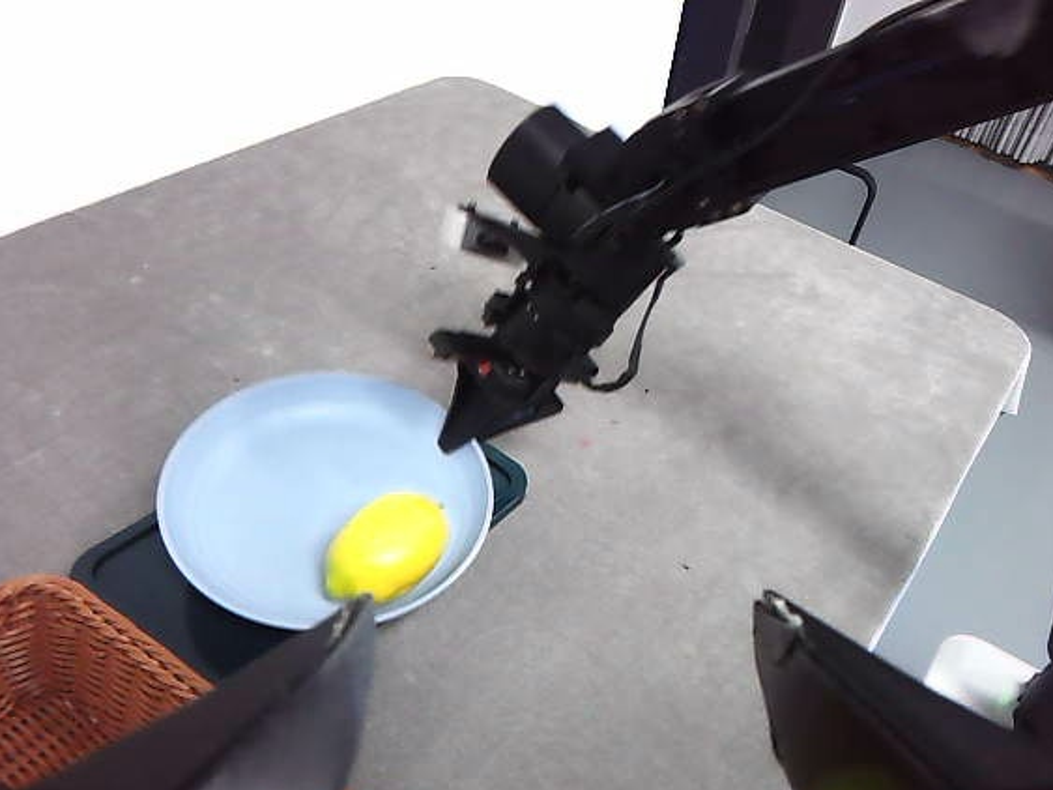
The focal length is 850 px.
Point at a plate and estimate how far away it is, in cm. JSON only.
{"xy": [274, 468], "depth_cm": 59.6}
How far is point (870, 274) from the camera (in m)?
0.909
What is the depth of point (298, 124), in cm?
95.3
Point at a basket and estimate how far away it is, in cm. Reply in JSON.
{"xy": [57, 674], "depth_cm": 46.3}
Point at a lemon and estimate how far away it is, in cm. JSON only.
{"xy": [380, 553], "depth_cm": 50.4}
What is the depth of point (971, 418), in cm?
75.7
